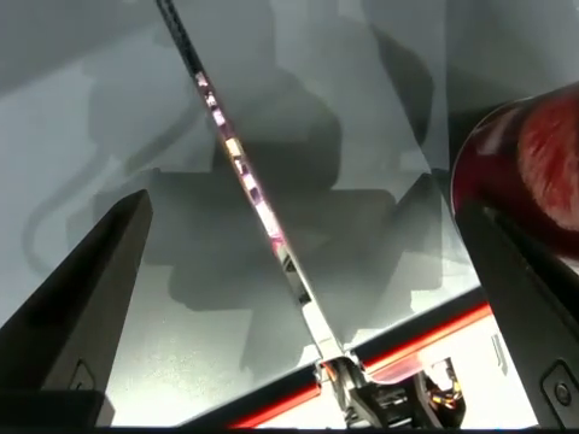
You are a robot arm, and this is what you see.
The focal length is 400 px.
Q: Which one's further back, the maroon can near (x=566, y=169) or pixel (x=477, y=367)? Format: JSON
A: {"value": "pixel (x=477, y=367)"}
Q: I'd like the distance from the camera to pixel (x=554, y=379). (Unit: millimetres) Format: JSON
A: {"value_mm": 84}
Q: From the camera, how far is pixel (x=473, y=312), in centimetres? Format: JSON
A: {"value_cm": 14.7}
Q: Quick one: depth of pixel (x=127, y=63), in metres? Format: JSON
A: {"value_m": 0.141}
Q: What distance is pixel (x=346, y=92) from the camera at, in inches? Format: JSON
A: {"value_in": 5.7}
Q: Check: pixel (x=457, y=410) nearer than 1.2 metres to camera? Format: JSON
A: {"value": true}
